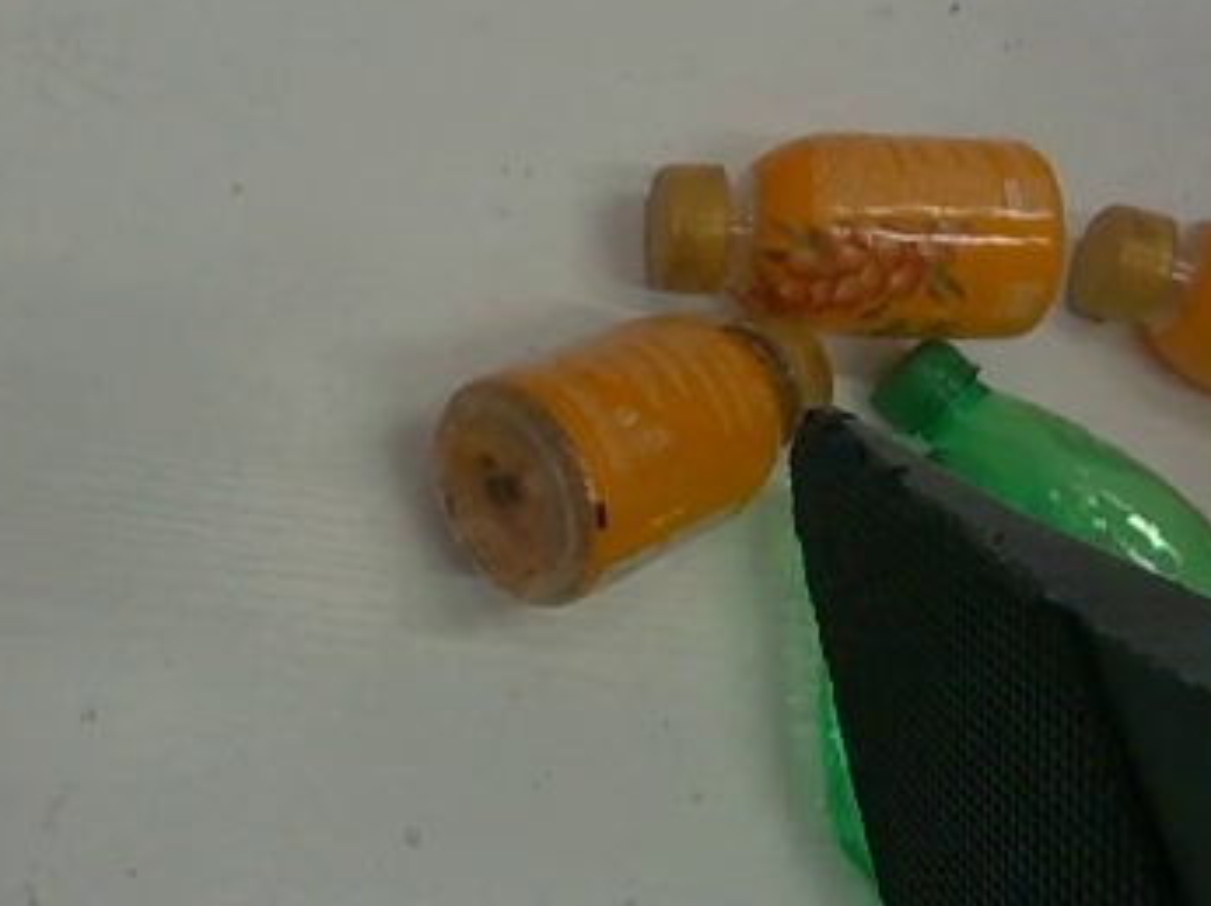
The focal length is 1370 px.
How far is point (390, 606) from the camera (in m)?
0.385
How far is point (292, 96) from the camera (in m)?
0.425
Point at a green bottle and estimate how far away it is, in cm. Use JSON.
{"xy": [1020, 453], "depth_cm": 42.3}
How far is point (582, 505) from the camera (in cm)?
33.6
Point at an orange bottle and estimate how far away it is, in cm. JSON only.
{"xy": [638, 435], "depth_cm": 34.7}
